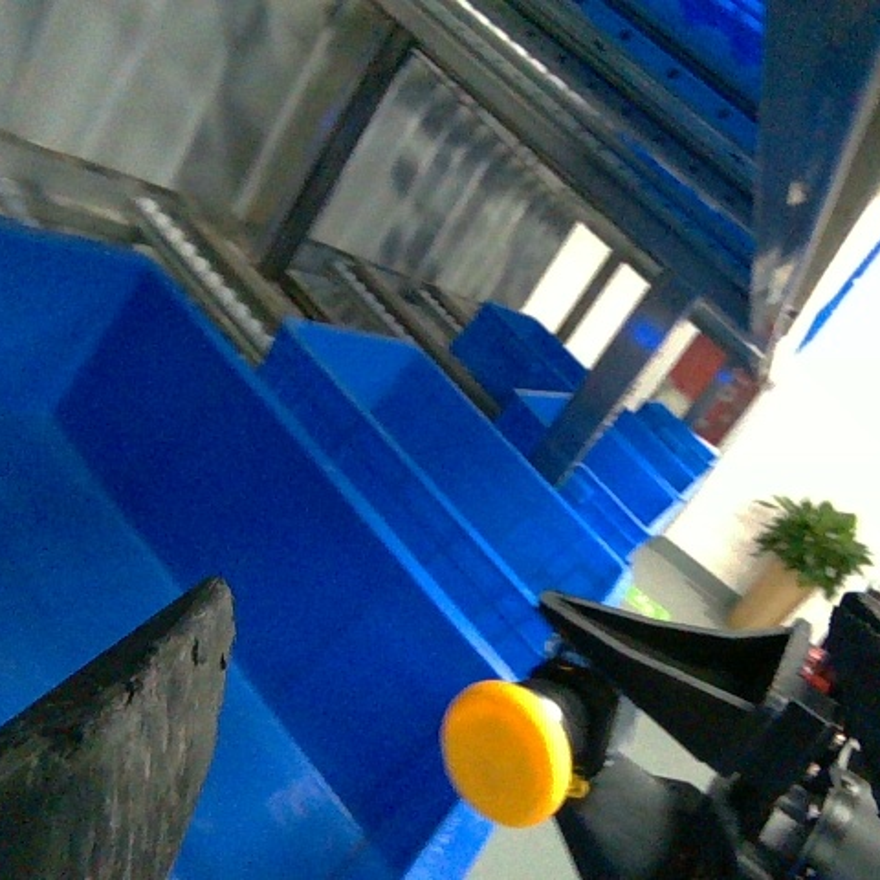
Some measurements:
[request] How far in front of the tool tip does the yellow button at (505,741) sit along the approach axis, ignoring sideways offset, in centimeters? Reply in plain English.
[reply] For the fingertips to be even with the yellow button at (505,741), the arm must advance 7.8 cm.
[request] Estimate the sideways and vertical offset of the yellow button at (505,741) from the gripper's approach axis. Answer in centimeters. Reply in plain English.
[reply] In gripper coordinates, pointing the fingers straight at the yellow button at (505,741) calls for a shift of 0.7 cm right and 12.8 cm down.
